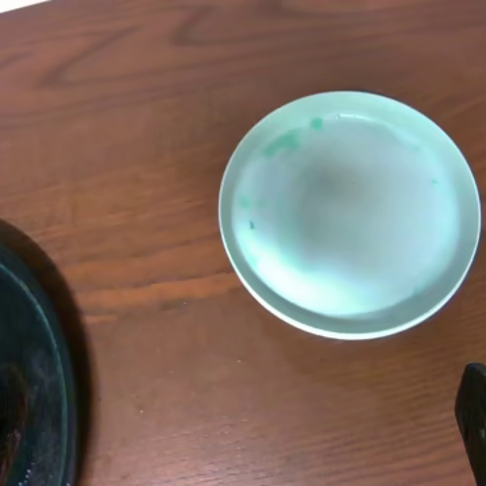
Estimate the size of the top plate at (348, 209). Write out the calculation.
True span ≈ 18.9 cm
Edges: (218, 216), (481, 216)
Span in pixels = 481 − 218 = 263 px
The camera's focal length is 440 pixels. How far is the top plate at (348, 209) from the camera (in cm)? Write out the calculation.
Depth = focal length × true span ÷ span in pixels = 440 × 18.9 ÷ 263 = 31.6 cm
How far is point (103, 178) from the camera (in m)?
0.38
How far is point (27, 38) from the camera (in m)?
0.44
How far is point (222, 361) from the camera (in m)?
0.32
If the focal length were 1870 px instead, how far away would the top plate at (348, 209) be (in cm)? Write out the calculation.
Depth = focal length × true span ÷ span in pixels = 1870 × 18.9 ÷ 263 = 134.4 cm
